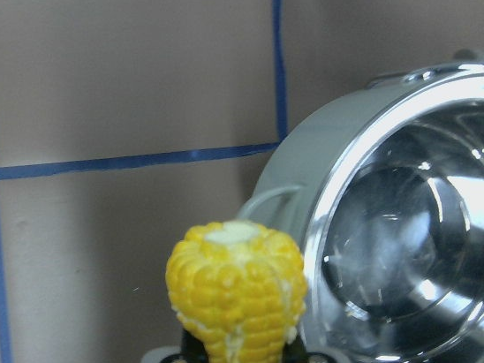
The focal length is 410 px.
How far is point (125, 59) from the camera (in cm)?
33.6
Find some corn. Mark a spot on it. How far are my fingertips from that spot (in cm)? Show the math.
Where the fingertips would meet: at (235, 329), depth: about 16.0 cm
Corn: at (235, 280), depth: about 11.7 cm
Ahead = object depth - fingertip depth = 11.7 - 16.0 = -4.3 cm
Right of the fingertips: about -0.3 cm
Down from the fingertips: about -3.0 cm
Distance = sqrt(ahead^2 + right^2 + down^2) = sqrt((-4.3)^2 + (-0.3)^2 + (-3.0)^2) = 5.3 cm
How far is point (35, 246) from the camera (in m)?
0.336
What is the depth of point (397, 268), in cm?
34.0
